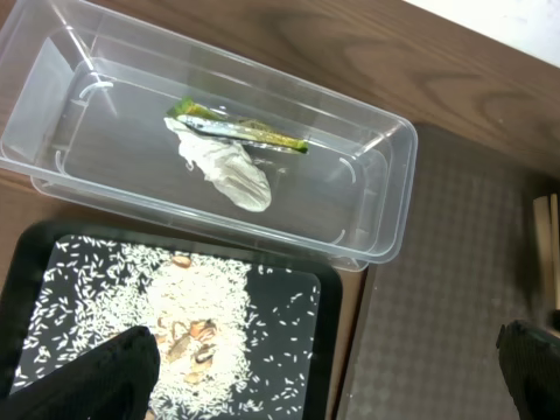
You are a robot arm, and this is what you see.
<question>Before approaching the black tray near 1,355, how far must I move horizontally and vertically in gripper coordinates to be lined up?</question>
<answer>Left by 25.7 centimeters and down by 16.3 centimeters.</answer>
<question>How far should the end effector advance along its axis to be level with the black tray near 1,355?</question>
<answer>About 14.6 centimeters.</answer>
